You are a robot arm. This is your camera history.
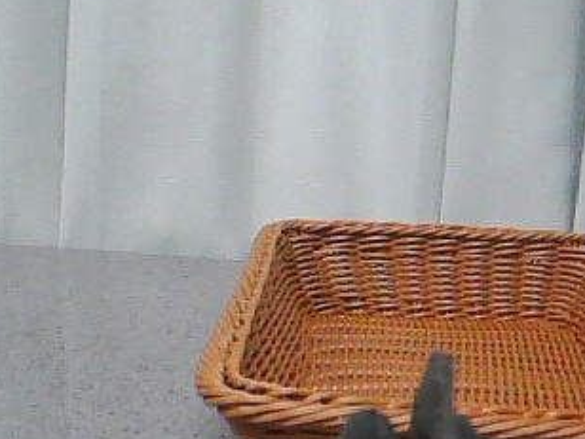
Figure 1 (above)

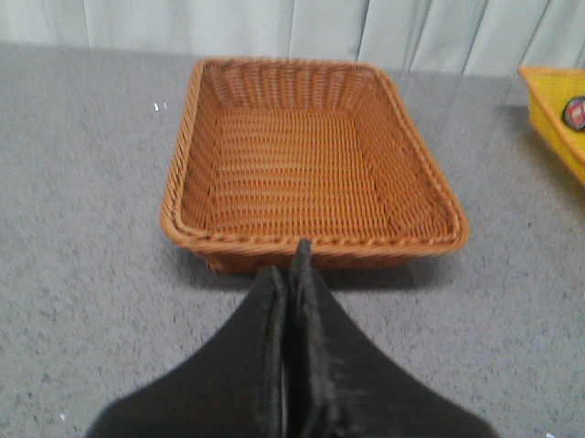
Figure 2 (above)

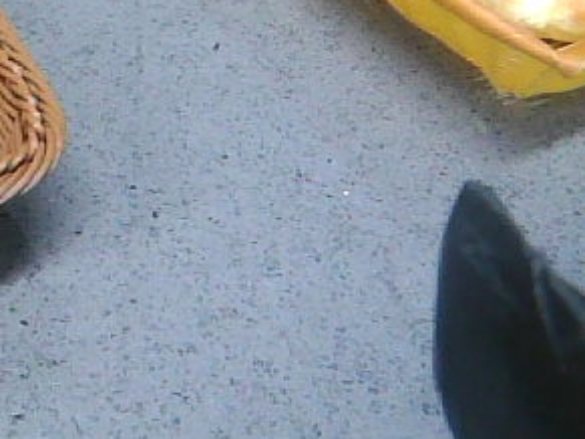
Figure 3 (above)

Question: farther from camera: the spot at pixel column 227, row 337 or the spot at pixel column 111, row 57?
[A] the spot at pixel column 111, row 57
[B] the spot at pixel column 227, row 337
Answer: A

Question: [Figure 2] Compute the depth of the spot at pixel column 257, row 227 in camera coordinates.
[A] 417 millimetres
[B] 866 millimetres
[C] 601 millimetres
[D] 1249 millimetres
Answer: A

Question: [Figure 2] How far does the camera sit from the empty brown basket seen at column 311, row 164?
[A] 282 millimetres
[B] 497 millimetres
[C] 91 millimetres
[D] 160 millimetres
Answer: B

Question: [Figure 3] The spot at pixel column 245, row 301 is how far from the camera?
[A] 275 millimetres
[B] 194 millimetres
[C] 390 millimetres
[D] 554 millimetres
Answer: C

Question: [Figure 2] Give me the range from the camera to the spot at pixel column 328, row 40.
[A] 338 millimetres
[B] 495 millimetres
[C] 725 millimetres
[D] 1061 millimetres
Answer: C

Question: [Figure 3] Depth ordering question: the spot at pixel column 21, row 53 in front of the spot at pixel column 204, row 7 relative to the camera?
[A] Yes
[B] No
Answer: A

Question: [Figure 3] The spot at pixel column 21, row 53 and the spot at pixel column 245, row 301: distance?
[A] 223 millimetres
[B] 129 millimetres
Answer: B

